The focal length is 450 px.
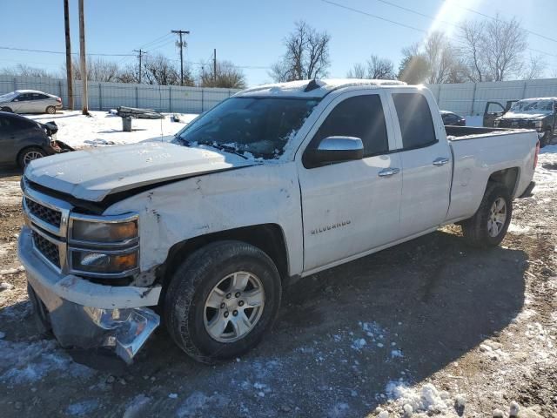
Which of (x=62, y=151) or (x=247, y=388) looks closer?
(x=247, y=388)

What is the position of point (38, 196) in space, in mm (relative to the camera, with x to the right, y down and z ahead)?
(-1563, -82, 2908)

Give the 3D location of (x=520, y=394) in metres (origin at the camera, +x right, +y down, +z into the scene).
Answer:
(1.63, 1.24, 3.00)

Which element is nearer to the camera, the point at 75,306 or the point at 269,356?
the point at 75,306

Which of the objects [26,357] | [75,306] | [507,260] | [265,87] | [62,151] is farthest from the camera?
[62,151]

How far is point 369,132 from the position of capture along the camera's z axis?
398 centimetres

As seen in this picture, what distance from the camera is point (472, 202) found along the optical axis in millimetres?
5113

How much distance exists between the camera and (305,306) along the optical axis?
160 inches

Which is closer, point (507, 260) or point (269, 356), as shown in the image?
point (269, 356)

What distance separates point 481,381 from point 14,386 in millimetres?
3118

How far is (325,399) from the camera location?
2861 millimetres

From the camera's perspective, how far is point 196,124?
173 inches

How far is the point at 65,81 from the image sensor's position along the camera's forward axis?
1522 inches

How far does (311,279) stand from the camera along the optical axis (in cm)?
466

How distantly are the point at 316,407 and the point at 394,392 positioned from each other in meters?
0.56

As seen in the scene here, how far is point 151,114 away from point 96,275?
28930mm

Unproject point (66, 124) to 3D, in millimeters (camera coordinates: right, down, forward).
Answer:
(-10459, -4188, 22016)

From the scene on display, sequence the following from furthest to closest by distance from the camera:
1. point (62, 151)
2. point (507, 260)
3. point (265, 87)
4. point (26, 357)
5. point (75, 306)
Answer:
point (62, 151)
point (507, 260)
point (265, 87)
point (26, 357)
point (75, 306)

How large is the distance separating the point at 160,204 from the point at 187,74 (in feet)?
216

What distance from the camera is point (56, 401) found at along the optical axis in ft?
9.04

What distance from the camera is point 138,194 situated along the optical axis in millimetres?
2607

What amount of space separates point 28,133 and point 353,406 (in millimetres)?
9940

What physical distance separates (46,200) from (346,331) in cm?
244
